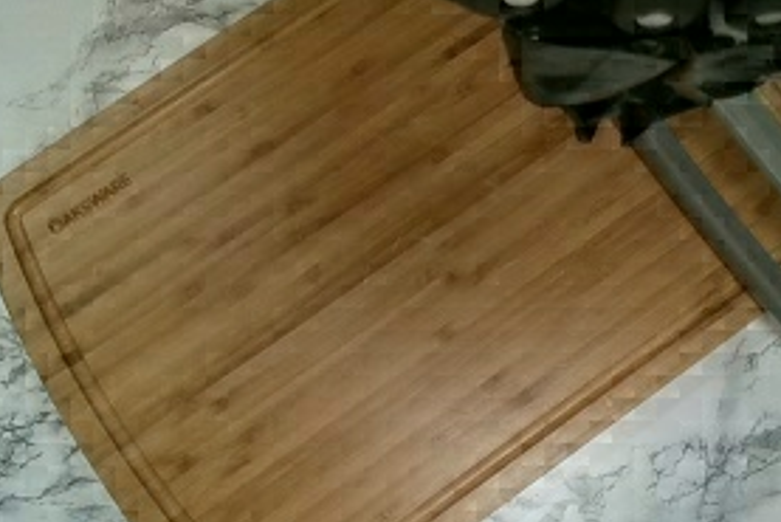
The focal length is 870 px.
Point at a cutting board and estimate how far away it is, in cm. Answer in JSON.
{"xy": [382, 286], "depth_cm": 45.8}
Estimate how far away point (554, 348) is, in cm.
45.0
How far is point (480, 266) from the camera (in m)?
0.459
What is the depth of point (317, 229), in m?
0.465
